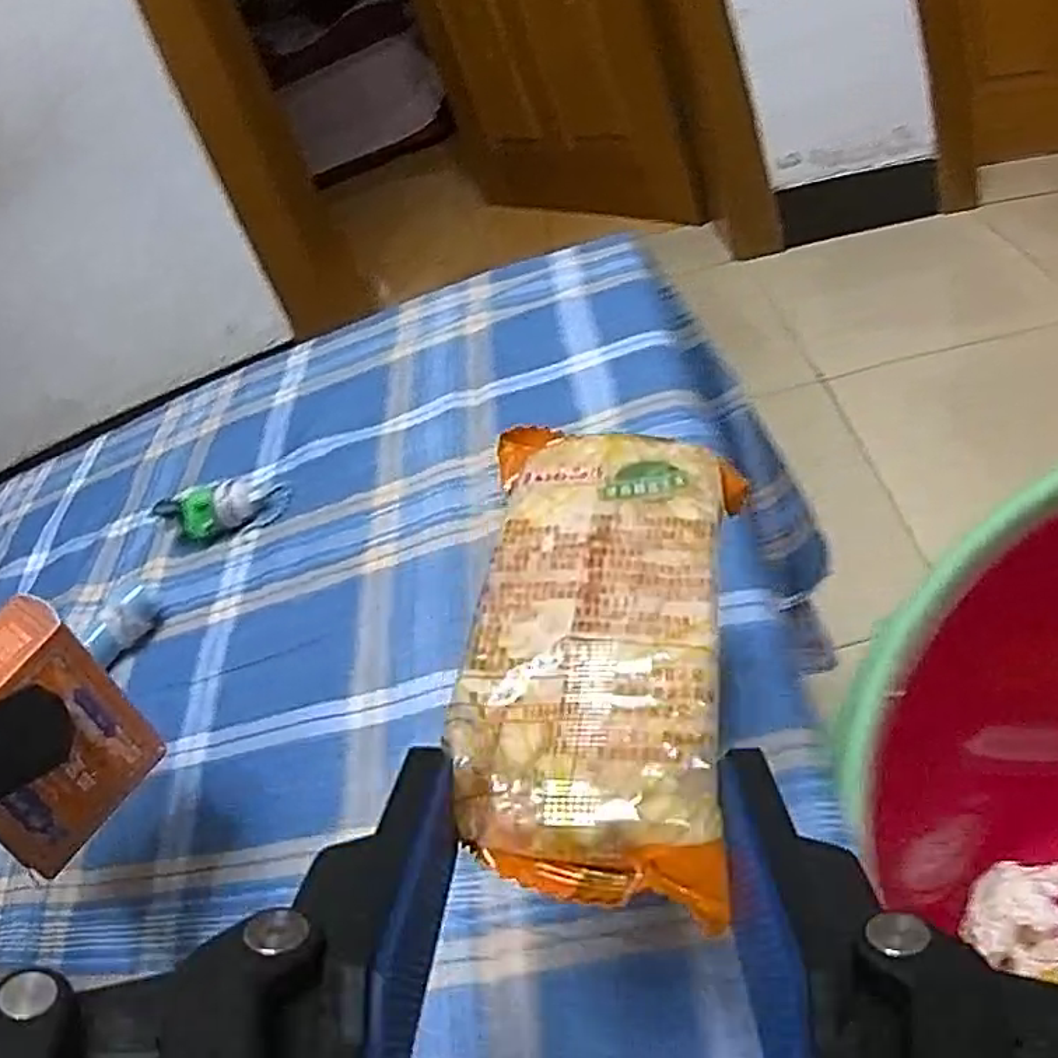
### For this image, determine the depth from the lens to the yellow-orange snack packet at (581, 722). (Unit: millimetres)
about 122 millimetres

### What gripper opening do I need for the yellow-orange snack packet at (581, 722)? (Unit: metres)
about 0.039 metres

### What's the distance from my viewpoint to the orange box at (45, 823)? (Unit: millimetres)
about 164 millimetres

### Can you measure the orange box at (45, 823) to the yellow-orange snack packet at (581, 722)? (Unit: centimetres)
about 13.6 centimetres

